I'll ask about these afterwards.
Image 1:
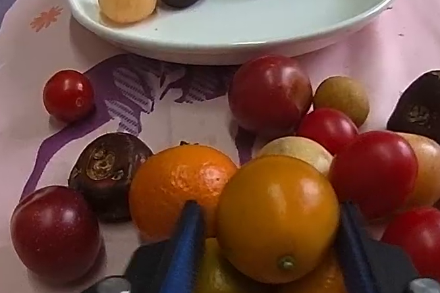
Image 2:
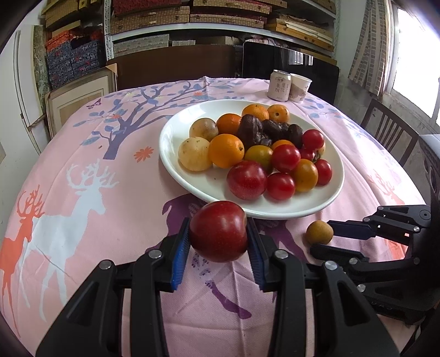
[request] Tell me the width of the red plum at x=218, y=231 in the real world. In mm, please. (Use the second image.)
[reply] Approx. 35 millimeters.
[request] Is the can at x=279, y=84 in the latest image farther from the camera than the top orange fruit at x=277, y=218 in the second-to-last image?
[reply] Yes.
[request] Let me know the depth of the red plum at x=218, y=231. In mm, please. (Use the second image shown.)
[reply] Approx. 92 millimeters.
